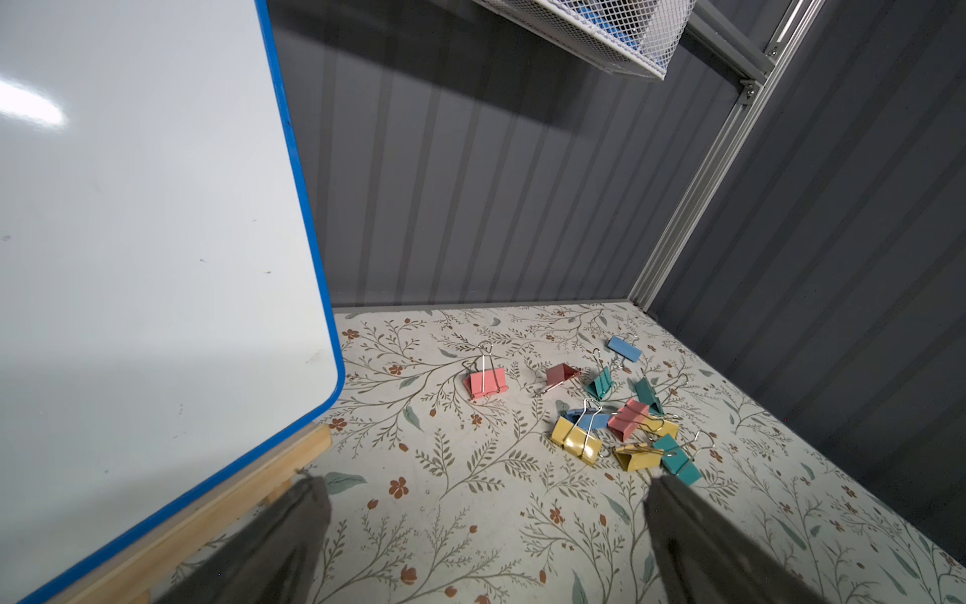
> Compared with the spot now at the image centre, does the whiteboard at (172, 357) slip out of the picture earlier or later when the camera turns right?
earlier
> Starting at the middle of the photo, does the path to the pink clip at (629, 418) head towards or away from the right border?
towards
